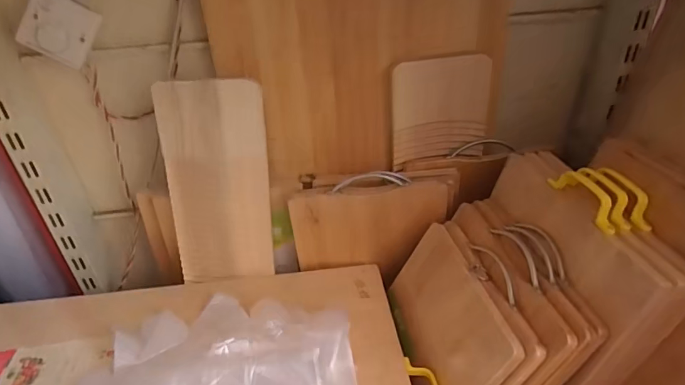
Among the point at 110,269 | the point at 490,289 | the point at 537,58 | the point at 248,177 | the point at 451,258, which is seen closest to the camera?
the point at 490,289

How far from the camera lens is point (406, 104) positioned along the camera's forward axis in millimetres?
716

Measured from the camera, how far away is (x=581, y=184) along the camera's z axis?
21.86 inches

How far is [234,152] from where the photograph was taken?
677mm

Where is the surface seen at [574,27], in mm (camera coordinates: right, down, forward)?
(389, -275, 725)

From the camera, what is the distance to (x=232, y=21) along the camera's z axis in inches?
24.89

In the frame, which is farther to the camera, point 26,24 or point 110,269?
point 110,269

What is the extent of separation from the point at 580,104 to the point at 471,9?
294 mm

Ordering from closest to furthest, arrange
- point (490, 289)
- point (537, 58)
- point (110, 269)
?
point (490, 289) → point (537, 58) → point (110, 269)

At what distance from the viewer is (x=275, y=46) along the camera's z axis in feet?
2.16

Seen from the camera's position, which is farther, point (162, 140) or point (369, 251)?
point (369, 251)

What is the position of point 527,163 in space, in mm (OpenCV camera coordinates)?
(277, -43, 649)

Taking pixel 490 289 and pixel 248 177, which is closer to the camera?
pixel 490 289

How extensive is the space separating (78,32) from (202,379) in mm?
504

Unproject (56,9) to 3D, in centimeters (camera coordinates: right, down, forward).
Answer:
(-39.5, -25.4, 60.0)

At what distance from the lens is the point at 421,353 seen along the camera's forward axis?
65.3 centimetres

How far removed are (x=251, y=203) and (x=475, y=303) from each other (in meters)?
0.38

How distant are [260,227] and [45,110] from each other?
383 mm

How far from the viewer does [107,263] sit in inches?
33.36

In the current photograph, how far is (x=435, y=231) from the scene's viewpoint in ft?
2.20

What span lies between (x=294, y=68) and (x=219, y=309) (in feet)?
1.28

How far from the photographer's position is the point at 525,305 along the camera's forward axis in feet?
1.76

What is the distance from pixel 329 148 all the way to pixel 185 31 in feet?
0.95
